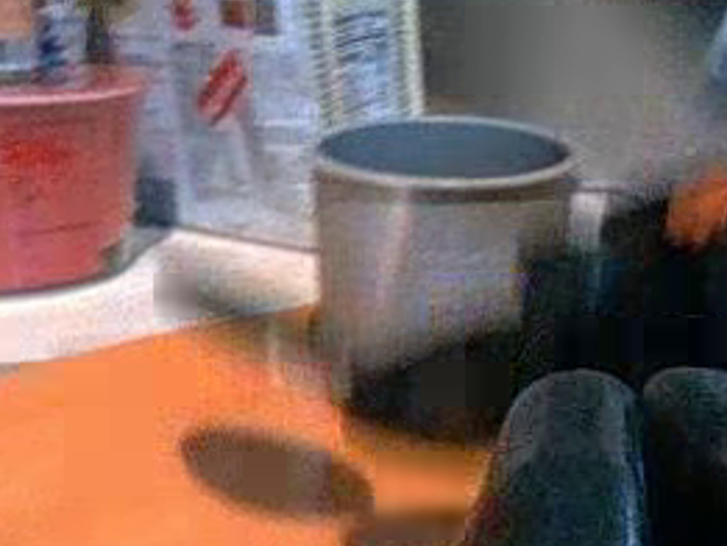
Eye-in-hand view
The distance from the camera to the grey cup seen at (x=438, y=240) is 11.2in.
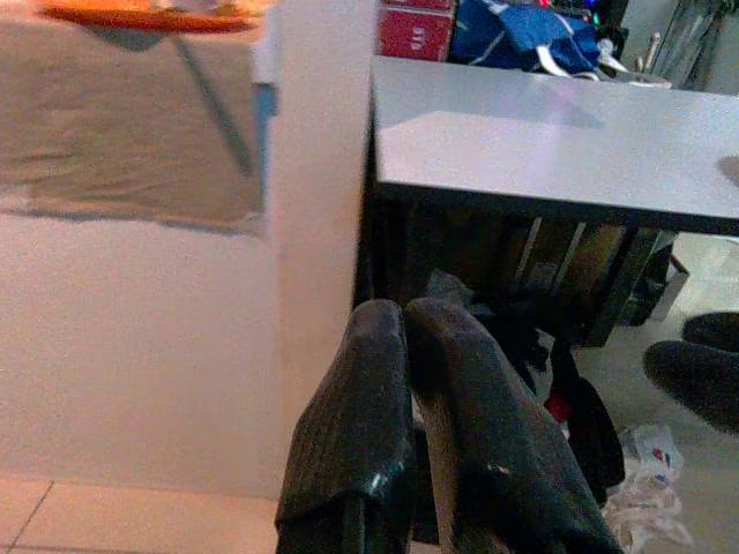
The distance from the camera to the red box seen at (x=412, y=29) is 36.6in.
